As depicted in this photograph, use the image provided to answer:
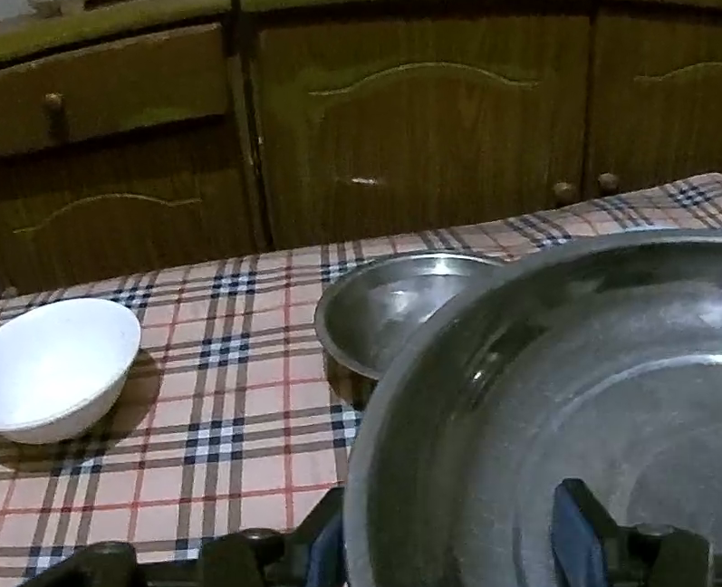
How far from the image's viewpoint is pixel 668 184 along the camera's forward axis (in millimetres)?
745

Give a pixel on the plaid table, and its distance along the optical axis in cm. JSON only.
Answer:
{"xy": [101, 507], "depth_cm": 39.9}

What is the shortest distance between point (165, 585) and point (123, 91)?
689 mm

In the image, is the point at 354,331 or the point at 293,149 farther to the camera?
the point at 293,149

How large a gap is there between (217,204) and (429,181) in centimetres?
25.1

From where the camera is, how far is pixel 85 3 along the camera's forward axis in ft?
2.61

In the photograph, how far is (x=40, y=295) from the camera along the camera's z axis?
637 millimetres

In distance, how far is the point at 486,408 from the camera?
175 millimetres

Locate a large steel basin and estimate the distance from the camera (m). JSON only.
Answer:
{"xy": [716, 418], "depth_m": 0.176}

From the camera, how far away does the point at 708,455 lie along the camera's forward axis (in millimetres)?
168

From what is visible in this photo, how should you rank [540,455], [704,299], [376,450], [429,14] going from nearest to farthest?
[376,450] → [540,455] → [704,299] → [429,14]

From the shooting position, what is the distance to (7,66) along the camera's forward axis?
671 millimetres

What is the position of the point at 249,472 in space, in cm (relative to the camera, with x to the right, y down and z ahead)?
(-7.3, 11.2, 41.7)

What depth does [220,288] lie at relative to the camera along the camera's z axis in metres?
0.61

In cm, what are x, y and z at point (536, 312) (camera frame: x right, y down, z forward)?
(5.1, 0.5, 19.1)

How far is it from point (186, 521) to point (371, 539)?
0.965ft

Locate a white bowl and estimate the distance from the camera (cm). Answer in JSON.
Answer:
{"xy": [51, 369], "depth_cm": 49.4}

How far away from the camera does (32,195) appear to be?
29.99 inches

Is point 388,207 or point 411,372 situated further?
point 388,207

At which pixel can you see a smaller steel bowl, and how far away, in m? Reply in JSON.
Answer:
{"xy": [399, 310], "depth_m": 0.518}

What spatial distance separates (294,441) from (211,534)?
0.09 meters
